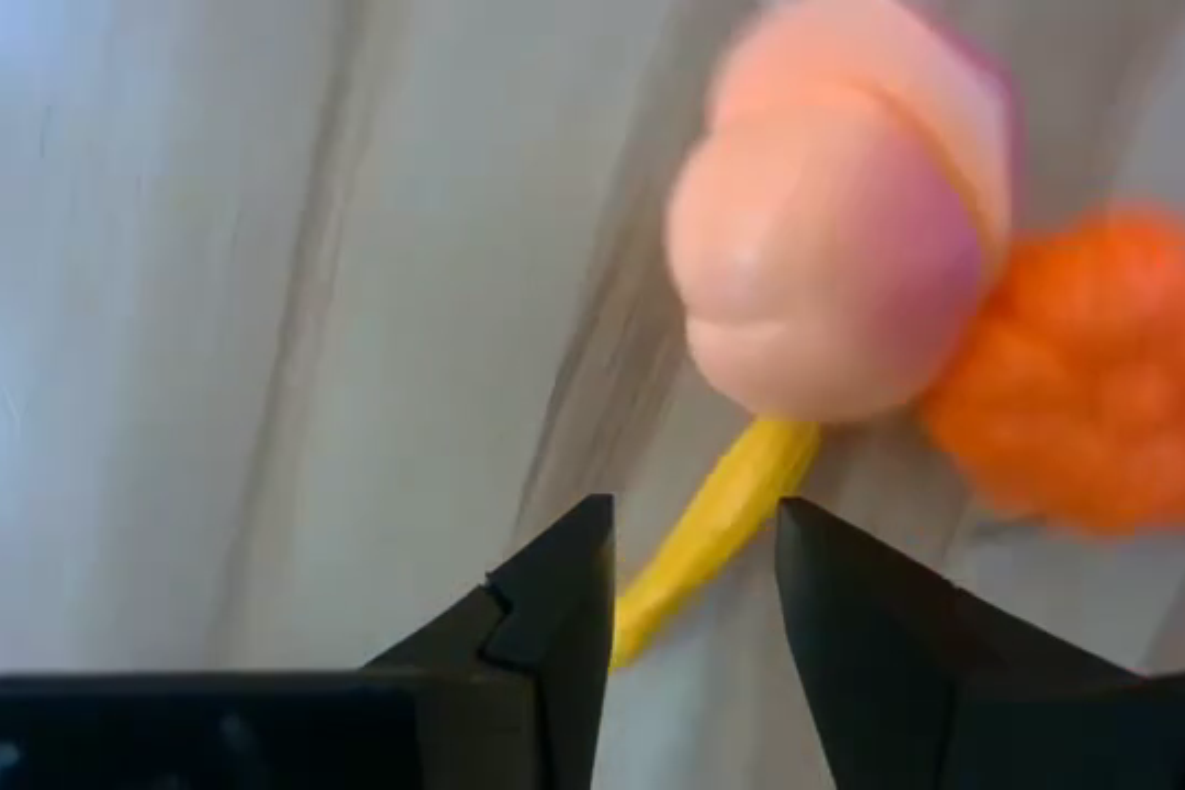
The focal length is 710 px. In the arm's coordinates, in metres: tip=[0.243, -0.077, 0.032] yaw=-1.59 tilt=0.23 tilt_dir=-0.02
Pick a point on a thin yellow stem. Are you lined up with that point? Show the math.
Thin yellow stem: at (705, 538)
Where the gripper would land: (683, 480)
Error right in the image: about 0.003 m
Error up in the image: about -0.010 m
Image right, in the arm's axes = (cos(yaw), sin(yaw)) = (cos(-1.59), sin(-1.59)) = (-0.019, -1.000)
Image up, in the arm's axes = (-sin(yaw), cos(yaw)) = (1.000, -0.019)
Move = error right * image right + error up * image up = 0.003 * (-0.019, -1.000) + (-0.010) * (1.000, -0.019) = (-0.010, -0.003) m
Target = tip + move = (0.243, -0.077) + (-0.010, -0.003) = (0.233, -0.080) m
Distance to move = sqrt((-0.010)^2 + (-0.003)^2) = 0.010 m
Lined up (within 0.02 m)? 0.010 < 0.02, so yes
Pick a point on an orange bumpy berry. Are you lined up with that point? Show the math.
Orange bumpy berry: at (1120, 376)
Where the gripper would land: (683, 480)
Error right in the image: about 0.059 m
Error up in the image: about 0.024 m
Image right, in the arm's axes = (cos(yaw), sin(yaw)) = (cos(-1.59), sin(-1.59)) = (-0.019, -1.000)
Image up, in the arm's axes = (-sin(yaw), cos(yaw)) = (1.000, -0.019)
Move = error right * image right + error up * image up = 0.059 * (-0.019, -1.000) + 0.024 * (1.000, -0.019) = (0.023, -0.059) m
Target = tip + move = (0.243, -0.077) + (0.023, -0.059) = (0.266, -0.136) m
Distance to move = sqrt(0.023^2 + (-0.059)^2) = 0.063 m
Lined up (within 0.02 m)? 0.063 >= 0.02, so no
